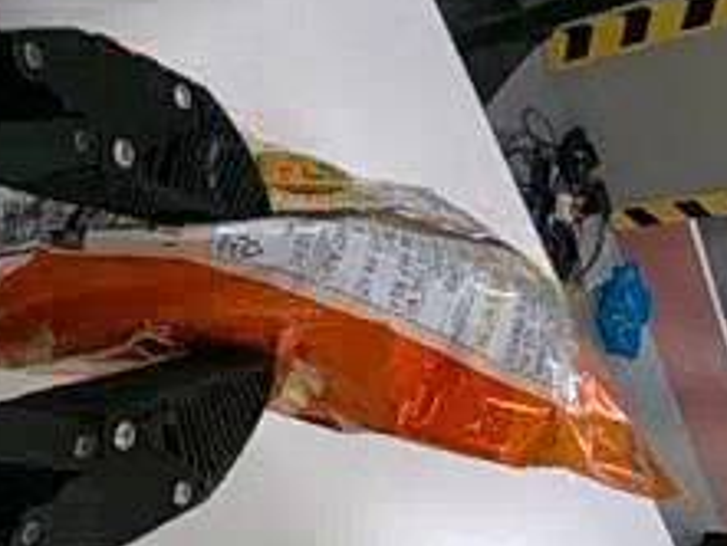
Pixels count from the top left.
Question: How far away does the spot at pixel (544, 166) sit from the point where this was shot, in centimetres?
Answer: about 208.7cm

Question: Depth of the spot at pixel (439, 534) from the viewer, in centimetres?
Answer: about 41.9cm

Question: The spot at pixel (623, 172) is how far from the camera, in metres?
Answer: about 2.297m

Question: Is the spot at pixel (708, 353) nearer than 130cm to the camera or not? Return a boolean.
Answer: false

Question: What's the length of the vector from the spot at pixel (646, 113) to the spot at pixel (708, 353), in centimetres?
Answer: about 148.7cm

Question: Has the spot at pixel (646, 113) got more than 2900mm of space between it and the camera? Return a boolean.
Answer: false

